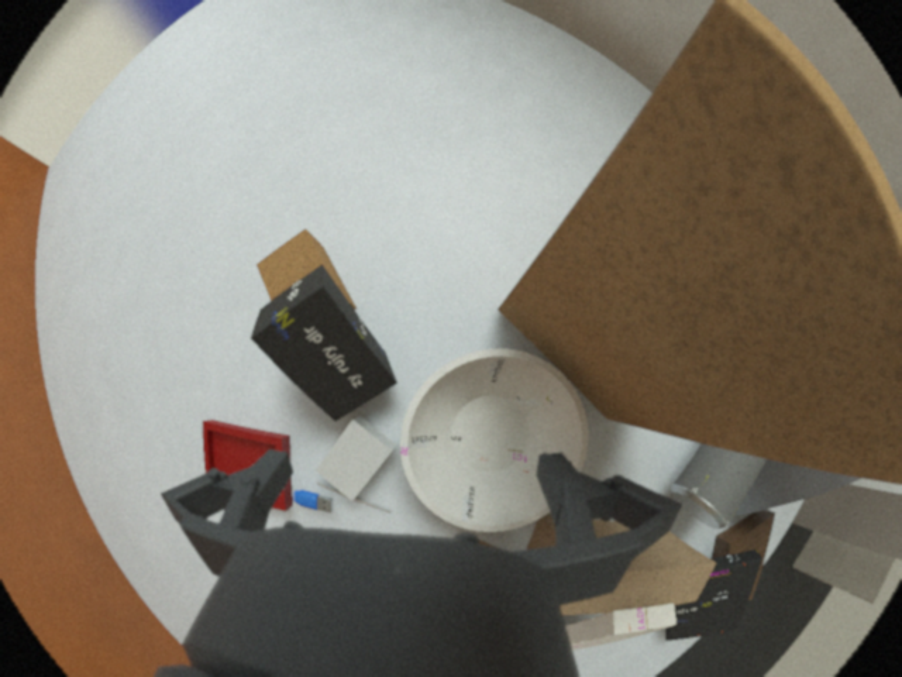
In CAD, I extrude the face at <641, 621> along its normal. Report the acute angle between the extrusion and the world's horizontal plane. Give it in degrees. 39
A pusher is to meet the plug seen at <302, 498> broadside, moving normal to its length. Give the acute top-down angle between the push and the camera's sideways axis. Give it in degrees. 87
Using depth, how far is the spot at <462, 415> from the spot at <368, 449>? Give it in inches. 3
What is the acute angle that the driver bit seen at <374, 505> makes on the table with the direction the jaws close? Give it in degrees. 19
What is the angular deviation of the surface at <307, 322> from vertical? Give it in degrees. 47
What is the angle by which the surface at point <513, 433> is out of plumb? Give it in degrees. 90
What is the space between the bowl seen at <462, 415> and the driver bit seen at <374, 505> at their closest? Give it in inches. 2
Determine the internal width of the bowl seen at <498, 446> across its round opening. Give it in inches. 4
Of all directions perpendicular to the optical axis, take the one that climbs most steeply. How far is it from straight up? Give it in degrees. 84
